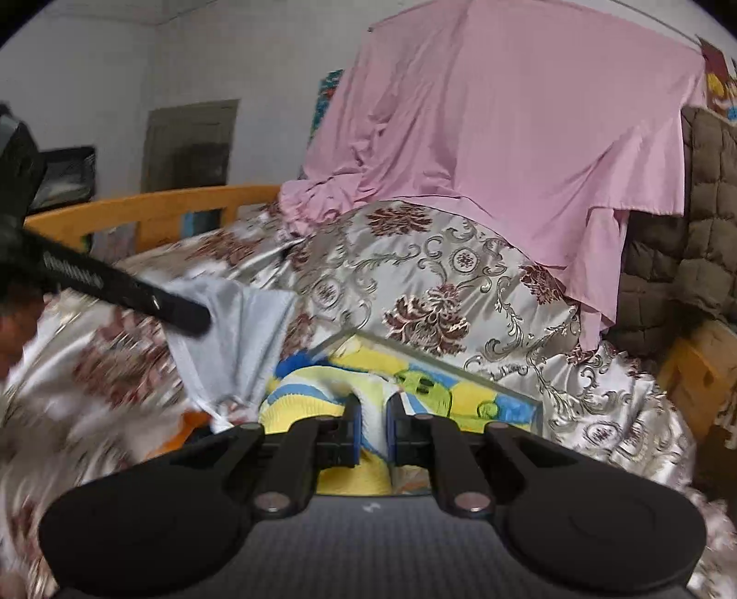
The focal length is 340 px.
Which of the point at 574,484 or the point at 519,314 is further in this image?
the point at 519,314

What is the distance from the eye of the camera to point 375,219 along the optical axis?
2.645 feet

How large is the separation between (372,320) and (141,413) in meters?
0.43

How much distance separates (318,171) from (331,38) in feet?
2.10

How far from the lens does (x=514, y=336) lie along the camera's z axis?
0.61m

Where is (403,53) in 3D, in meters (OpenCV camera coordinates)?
(0.110, -0.966, 0.957)

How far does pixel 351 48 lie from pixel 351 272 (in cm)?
106.0

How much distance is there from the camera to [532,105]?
0.84 meters

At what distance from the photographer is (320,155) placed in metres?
1.16

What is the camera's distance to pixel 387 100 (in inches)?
40.71

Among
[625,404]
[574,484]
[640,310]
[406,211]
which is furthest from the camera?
[406,211]

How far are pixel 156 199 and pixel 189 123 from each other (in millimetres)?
1395

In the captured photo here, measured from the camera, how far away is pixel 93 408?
29.6cm

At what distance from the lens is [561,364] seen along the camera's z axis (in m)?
0.57

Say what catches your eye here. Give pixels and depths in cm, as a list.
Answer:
- flowery bed cover (437,285): 67.5 cm

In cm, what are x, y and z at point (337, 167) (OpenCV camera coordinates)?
(-12.8, -55.4, 114.9)

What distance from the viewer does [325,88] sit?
1.14 meters
